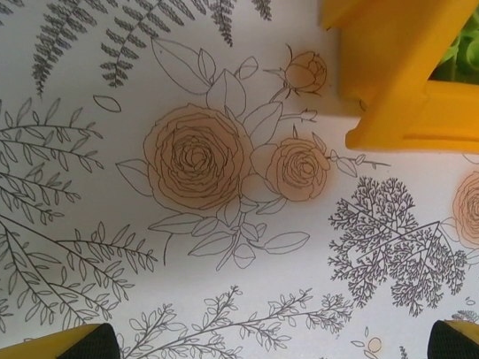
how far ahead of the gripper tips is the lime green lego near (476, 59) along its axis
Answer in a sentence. In the gripper's forward direction, the gap from the tips to the lime green lego near (476, 59) measures 9.7 cm.
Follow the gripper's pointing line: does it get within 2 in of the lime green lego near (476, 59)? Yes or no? No.
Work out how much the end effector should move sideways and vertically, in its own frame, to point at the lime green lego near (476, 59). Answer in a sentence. In the end effector's frame, pointing the fingers straight at the lime green lego near (476, 59) calls for a shift of 9.1 cm to the right and 6.7 cm up.
